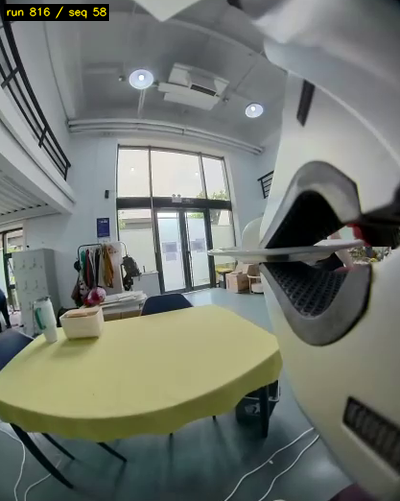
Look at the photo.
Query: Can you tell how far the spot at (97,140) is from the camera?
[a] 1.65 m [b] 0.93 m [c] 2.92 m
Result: [c] 2.92 m
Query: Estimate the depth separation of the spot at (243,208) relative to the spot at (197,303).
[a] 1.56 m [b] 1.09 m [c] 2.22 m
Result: [a] 1.56 m
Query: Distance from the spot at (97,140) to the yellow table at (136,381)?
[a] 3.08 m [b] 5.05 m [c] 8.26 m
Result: [b] 5.05 m
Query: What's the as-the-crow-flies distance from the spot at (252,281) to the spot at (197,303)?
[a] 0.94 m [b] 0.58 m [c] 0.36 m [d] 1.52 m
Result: [d] 1.52 m
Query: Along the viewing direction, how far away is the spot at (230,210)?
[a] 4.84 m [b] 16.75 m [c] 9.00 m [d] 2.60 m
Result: [a] 4.84 m
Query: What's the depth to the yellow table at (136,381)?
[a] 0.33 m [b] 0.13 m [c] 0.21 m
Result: [a] 0.33 m
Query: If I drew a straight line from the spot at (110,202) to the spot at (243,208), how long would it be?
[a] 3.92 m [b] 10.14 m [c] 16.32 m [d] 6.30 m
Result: [a] 3.92 m
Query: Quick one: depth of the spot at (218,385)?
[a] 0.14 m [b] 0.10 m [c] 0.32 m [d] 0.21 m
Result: [c] 0.32 m
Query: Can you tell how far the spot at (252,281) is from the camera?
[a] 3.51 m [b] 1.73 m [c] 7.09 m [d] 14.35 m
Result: [a] 3.51 m
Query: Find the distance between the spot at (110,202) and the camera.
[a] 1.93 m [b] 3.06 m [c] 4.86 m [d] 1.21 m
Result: [b] 3.06 m
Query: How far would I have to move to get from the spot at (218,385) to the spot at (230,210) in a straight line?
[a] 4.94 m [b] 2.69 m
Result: [a] 4.94 m
